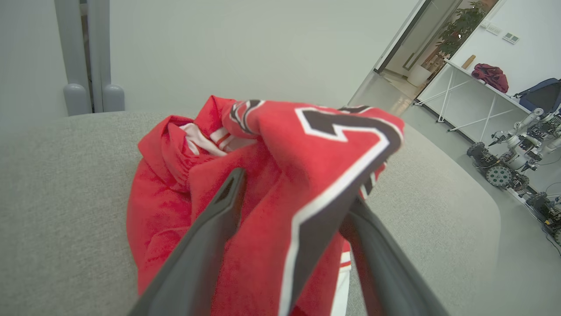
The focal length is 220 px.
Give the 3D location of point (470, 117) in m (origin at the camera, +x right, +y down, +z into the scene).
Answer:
(3.065, -0.911, 3.407)

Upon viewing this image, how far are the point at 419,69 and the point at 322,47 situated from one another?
4.409 m

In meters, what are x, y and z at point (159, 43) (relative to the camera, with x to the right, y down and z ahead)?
(-0.283, -0.305, 0.498)

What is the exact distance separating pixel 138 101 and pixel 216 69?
0.226 m

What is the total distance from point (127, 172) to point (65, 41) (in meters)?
0.408

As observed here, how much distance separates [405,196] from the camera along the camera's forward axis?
41.5 cm

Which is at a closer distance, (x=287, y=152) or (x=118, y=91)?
(x=287, y=152)

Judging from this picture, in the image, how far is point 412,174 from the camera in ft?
1.639

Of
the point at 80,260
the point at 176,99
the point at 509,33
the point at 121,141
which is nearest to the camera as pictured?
the point at 80,260

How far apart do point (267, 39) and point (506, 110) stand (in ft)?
13.690

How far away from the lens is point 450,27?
3602 millimetres

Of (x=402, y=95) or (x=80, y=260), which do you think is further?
(x=402, y=95)

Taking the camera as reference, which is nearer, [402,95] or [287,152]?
[287,152]

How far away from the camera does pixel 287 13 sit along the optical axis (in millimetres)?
602

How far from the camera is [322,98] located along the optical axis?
0.969 m

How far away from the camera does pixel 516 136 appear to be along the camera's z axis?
2442 millimetres

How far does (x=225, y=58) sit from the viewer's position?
1.987 feet

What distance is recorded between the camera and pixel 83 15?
0.392 metres

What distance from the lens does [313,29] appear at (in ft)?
2.245

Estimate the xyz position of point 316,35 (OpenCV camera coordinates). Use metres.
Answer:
(0.119, -0.457, 0.712)

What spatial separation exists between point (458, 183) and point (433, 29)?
15.130ft

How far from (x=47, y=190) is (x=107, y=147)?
70 mm

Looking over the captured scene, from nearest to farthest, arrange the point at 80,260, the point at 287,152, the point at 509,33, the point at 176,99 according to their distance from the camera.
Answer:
the point at 287,152 → the point at 80,260 → the point at 176,99 → the point at 509,33
